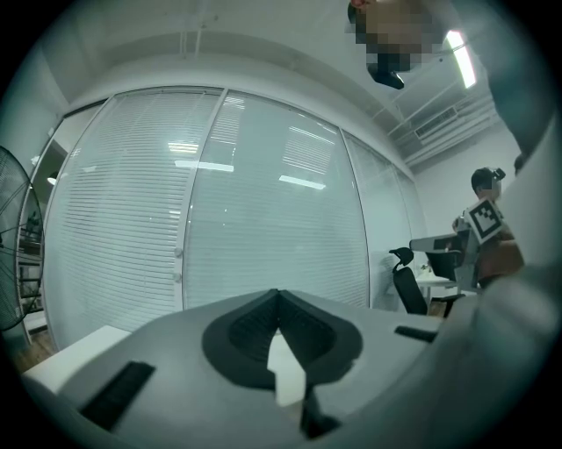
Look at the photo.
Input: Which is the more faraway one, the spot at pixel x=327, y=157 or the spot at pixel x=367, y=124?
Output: the spot at pixel x=367, y=124
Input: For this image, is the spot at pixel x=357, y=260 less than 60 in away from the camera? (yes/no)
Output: yes
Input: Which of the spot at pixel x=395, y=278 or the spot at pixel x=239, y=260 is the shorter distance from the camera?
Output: the spot at pixel x=239, y=260
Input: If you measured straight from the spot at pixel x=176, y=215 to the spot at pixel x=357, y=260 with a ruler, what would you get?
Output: around 39.5 in
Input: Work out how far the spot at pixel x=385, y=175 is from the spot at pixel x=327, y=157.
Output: around 37.9 in
